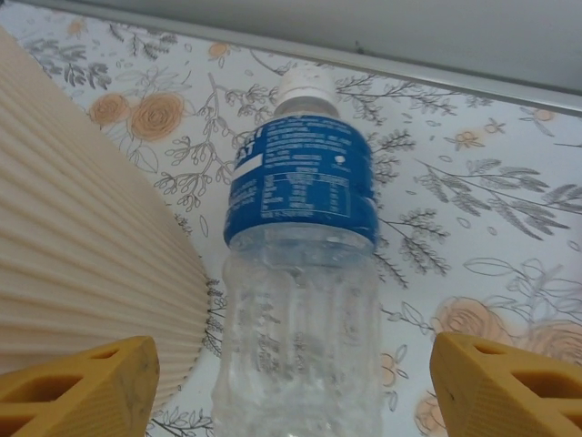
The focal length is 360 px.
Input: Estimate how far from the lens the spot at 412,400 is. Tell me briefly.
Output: In camera coordinates, the spot at 412,400 has a depth of 6.0 inches.
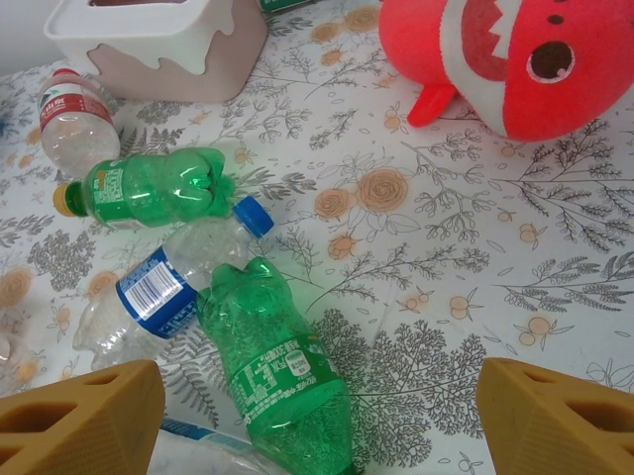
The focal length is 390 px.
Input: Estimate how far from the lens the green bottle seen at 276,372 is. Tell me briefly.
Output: In camera coordinates, the green bottle seen at 276,372 has a depth of 8.2 inches.
